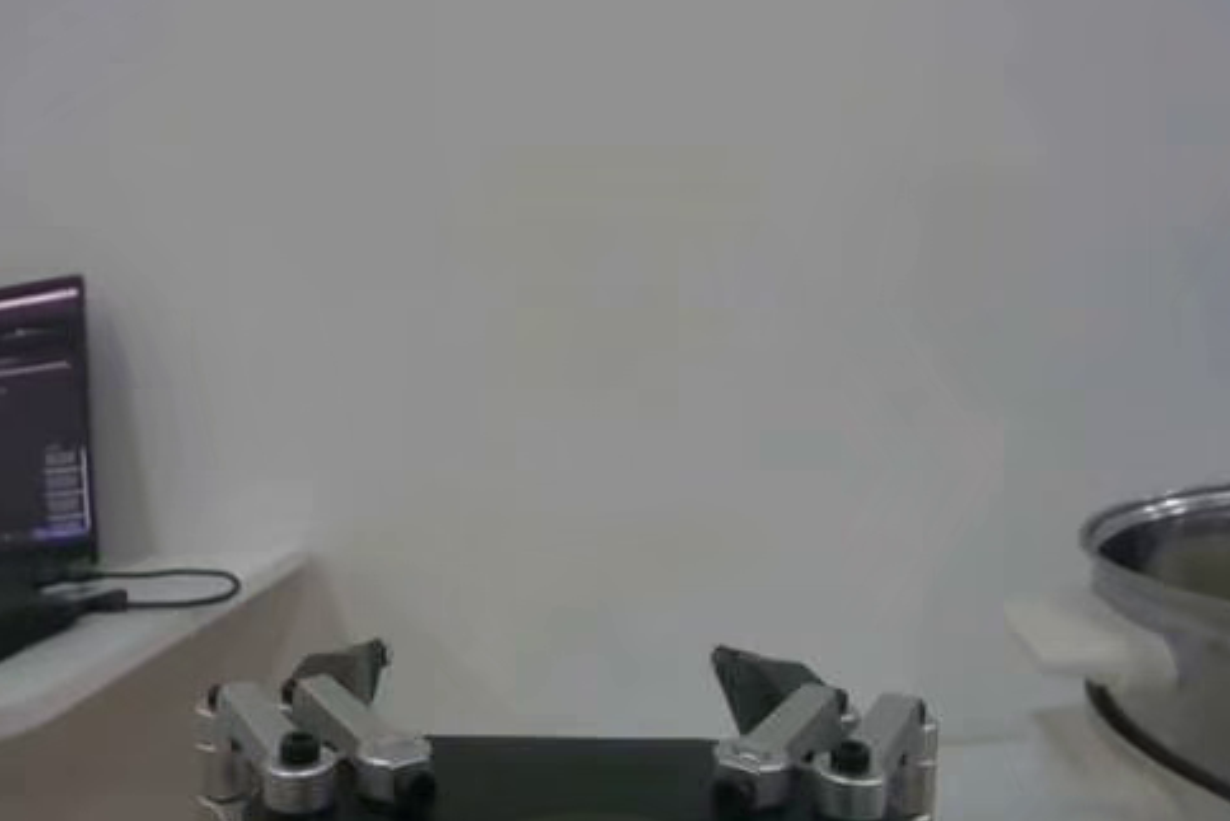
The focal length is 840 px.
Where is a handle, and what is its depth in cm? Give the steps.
Pixel: (1078, 636)
Opposite edges: (1006, 615), (1173, 656)
Span in pixels = sqrt((1173 - 1006)^2 + (656 - 615)^2) = 172 px
Real span ≈ 6.8 cm
Distance = focal length * real span / span in pixels = 840 * 6.8 / 172 = 33.2 cm
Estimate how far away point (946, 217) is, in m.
0.63
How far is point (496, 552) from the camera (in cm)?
69.6
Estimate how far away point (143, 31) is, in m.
0.71
